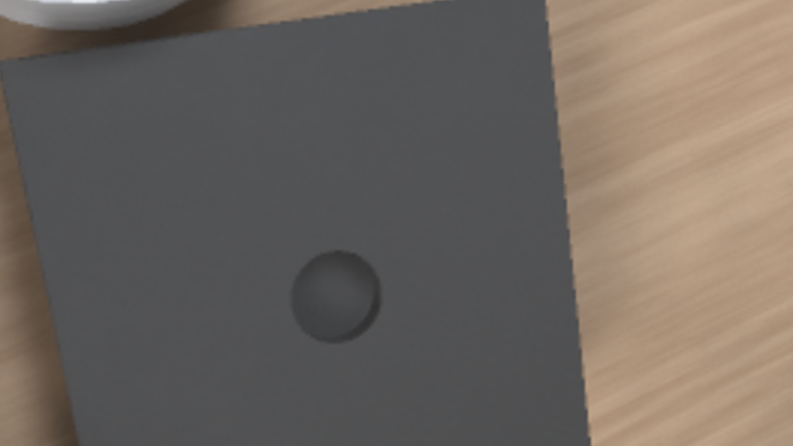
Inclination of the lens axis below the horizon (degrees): 70
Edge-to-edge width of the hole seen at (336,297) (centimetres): 2.0
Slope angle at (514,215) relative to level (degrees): 0
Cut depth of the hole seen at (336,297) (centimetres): 0.6
